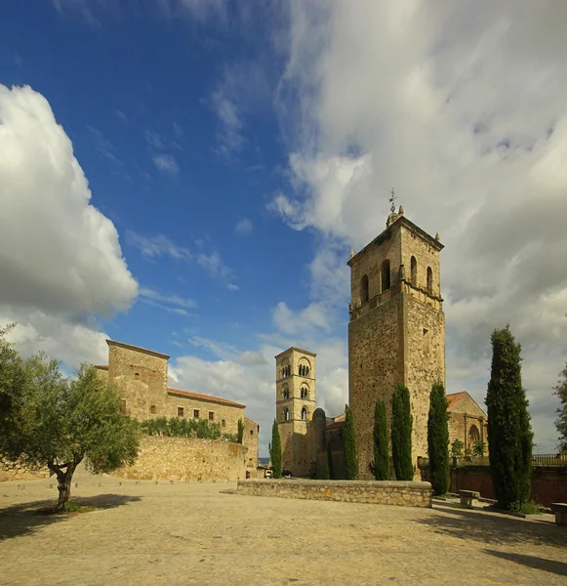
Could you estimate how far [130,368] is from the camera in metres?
38.6

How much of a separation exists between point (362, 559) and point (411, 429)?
17125 mm

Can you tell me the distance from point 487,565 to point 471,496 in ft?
35.4

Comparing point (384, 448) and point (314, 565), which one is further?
point (384, 448)

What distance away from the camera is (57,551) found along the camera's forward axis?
8422 millimetres

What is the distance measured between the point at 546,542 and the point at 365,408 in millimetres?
19105

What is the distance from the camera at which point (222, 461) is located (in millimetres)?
34312

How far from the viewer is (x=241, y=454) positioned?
1496 inches

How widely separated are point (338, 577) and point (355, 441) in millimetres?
23598

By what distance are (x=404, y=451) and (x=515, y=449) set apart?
7.63 metres

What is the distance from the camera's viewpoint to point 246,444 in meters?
51.0

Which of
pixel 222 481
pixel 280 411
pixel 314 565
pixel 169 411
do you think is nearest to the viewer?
pixel 314 565

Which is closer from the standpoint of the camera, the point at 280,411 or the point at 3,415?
the point at 3,415

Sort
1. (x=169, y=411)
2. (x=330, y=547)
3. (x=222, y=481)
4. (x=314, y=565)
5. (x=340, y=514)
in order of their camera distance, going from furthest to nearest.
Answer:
(x=169, y=411)
(x=222, y=481)
(x=340, y=514)
(x=330, y=547)
(x=314, y=565)

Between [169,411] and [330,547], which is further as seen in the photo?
[169,411]

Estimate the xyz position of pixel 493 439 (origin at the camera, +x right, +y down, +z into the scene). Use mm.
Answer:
(8594, 6016, 16641)

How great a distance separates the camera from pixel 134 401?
38.5m

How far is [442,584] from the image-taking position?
6195 millimetres

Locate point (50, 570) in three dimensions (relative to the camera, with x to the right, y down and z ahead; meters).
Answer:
(-4.02, 4.79, 7.01)

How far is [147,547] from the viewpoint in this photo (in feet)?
28.2

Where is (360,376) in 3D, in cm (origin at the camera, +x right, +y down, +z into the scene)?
(560, 606, 2948)

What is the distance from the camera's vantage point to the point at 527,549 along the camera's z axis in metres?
8.77

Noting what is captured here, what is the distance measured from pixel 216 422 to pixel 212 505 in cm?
3286
